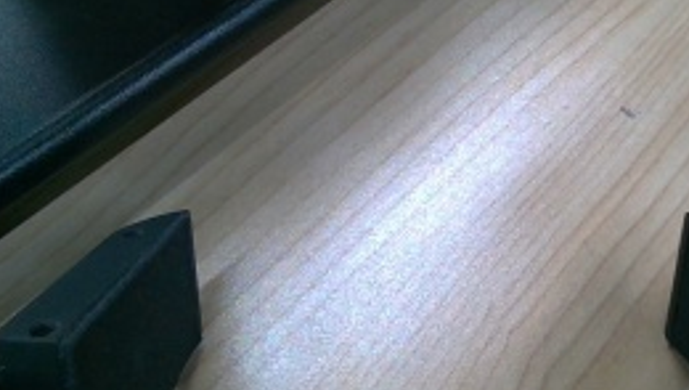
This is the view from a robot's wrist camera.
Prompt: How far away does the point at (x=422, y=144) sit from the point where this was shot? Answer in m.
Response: 0.120 meters

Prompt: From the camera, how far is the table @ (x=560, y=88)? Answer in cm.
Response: 12.5 centimeters

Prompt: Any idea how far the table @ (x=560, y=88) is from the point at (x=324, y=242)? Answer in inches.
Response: 2.5 inches

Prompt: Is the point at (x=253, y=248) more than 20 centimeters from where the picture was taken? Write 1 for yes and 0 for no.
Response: 0

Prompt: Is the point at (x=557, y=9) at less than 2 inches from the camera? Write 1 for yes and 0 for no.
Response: 0

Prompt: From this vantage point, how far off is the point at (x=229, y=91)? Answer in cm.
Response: 13.0 centimeters

